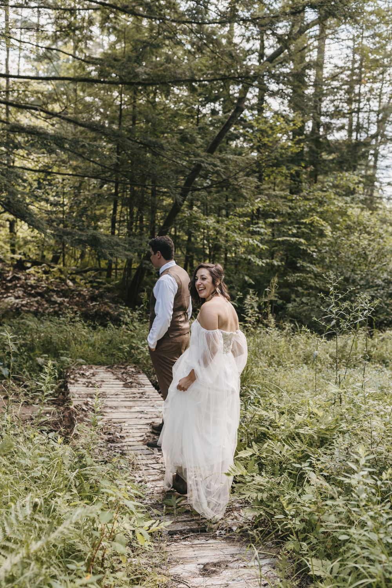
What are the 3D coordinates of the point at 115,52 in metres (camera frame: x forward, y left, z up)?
(10.49, 2.14, 6.42)

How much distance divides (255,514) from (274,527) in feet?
0.67

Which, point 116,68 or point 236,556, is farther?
point 116,68

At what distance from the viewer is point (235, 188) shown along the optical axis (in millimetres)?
9281

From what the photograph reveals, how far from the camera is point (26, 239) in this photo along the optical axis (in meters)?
14.2

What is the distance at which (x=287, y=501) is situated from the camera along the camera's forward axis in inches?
114

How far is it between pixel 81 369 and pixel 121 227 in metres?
6.90

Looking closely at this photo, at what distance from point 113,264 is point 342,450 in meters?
12.3

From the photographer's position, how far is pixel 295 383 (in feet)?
17.6

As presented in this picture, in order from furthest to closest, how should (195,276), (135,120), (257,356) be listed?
(135,120)
(257,356)
(195,276)

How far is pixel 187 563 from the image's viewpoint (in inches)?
102

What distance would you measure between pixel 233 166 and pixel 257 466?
7.74 meters

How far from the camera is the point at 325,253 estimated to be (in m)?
13.4

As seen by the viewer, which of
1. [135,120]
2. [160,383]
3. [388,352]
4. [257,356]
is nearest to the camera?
[160,383]

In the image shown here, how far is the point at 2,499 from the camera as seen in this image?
2.29m

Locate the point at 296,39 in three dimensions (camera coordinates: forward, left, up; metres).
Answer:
(7.07, -1.80, 4.56)

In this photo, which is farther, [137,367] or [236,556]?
[137,367]

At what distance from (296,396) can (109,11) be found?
293 inches

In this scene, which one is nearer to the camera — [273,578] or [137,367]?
[273,578]

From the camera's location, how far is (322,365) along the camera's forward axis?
7.15 m

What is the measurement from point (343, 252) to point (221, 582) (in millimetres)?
12249

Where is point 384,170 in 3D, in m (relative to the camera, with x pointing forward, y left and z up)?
(19.05, -9.10, 5.96)

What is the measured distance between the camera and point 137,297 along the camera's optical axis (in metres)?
11.9
